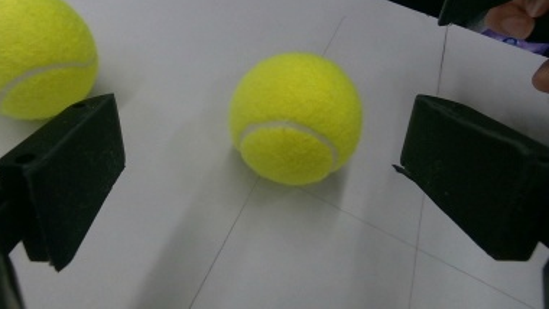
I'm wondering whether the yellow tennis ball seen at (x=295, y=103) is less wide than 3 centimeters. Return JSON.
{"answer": false}
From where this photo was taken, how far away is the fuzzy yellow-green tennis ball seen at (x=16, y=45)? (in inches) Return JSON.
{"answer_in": 5.2}
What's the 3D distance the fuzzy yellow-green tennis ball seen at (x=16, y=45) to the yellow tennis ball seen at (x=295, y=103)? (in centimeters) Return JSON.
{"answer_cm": 12.1}
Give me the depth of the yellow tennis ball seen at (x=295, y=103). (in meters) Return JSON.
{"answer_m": 0.132}
